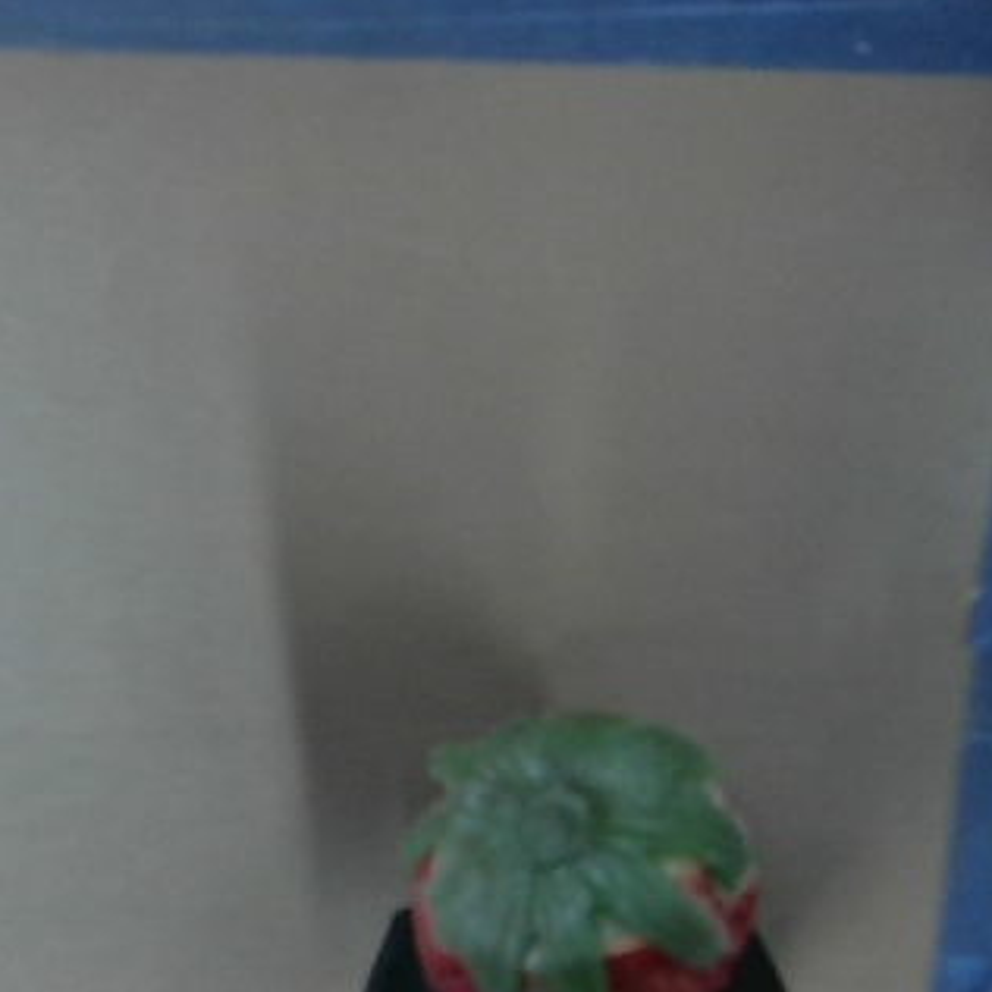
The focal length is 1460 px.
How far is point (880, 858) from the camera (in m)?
0.162
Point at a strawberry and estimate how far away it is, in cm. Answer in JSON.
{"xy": [582, 893], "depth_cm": 13.0}
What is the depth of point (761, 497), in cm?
14.8
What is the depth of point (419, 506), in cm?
14.5
